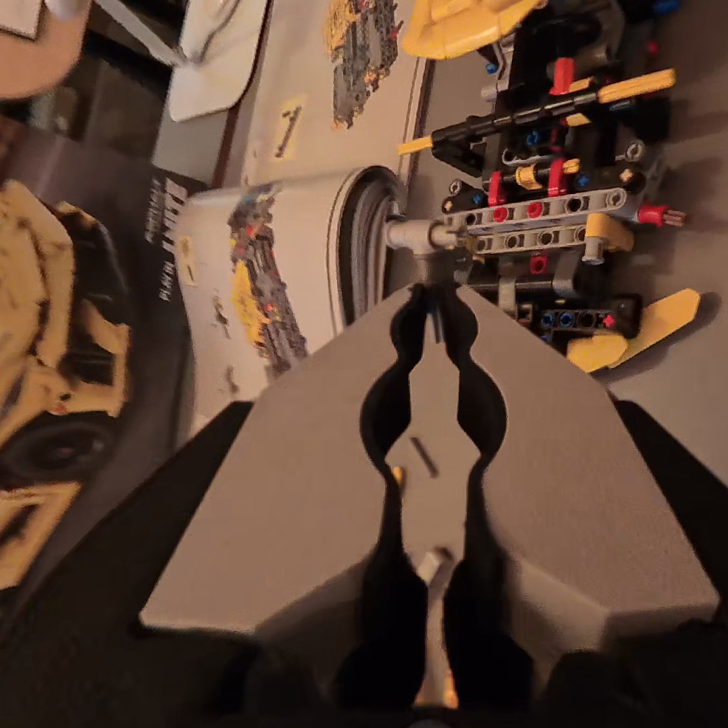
Query: I need to know: is the point at column 382, row 231 nearer the camera than the point at column 70, row 499 is?
Result: yes
Query: Any idea how far the point at column 602, row 144 is from the point at column 367, row 432?
Result: 169 mm
Query: Who's closer to the camera, the point at column 602, row 144 or the point at column 367, row 432?
Result: the point at column 367, row 432
Query: I need to know which is nearer the camera, the point at column 248, row 317 or the point at column 699, row 366.
Result: the point at column 699, row 366
Query: Quick one: depth of the point at column 720, row 550?
Result: 67 mm
